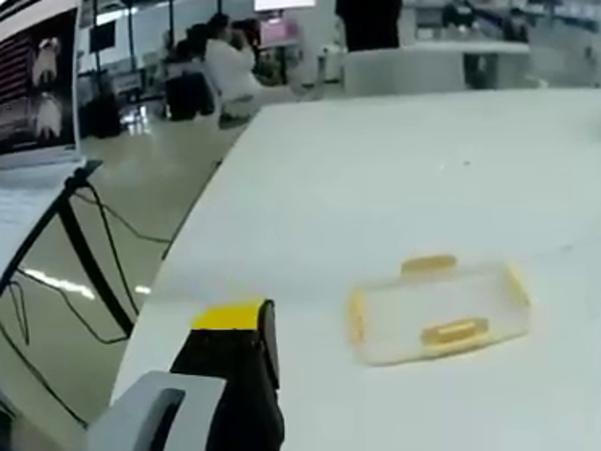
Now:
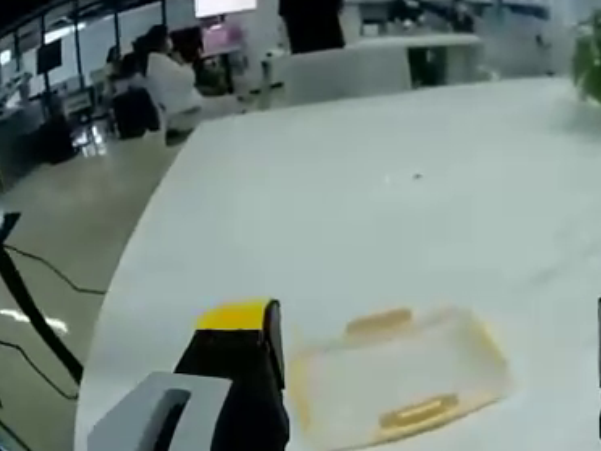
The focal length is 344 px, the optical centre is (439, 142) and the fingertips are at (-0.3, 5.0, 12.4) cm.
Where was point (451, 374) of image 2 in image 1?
[485, 306]
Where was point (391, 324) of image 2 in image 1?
[439, 266]
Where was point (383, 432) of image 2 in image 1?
[423, 349]
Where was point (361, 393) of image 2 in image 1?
[407, 316]
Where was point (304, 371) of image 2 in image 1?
[363, 300]
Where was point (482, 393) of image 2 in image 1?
[510, 325]
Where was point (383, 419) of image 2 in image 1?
[424, 335]
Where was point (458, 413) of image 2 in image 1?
[488, 339]
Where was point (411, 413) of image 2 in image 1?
[448, 330]
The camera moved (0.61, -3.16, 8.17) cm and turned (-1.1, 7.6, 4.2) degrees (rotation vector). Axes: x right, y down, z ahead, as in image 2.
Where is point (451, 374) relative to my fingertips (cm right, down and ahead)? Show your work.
Same point in image 1: (485, 306)
Lens distortion: too large to triangulate
Estimated depth: about 23.8 cm
Right of the camera: about 1.0 cm
Down from the camera: about 19.1 cm
From the fingertips = (right, down, depth) - fingertips = (1.0, 19.1, 23.8) - (-0.3, 5.0, 12.4) = (1.3, 14.1, 11.4) cm
If I closed now, would that point be between the fingertips? no
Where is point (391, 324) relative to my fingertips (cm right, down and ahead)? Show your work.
Same point in image 1: (439, 266)
Lens distortion: too large to triangulate
Estimated depth: about 27.4 cm
Right of the camera: about -4.2 cm
Down from the camera: about 16.1 cm
From the fingertips = (right, down, depth) - fingertips = (-4.2, 16.1, 27.4) - (-0.3, 5.0, 12.4) = (-3.9, 11.1, 15.0) cm
If I closed now, would that point be between the fingertips? no
